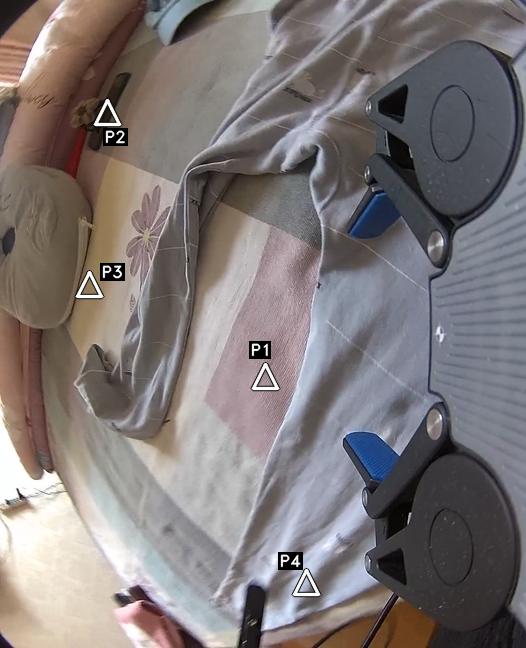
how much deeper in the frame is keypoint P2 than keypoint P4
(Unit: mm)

Approximately 136 mm.

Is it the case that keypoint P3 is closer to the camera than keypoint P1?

no

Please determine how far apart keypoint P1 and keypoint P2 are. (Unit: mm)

Around 539 mm, point to point.

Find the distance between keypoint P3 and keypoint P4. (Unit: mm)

Around 516 mm, point to point.

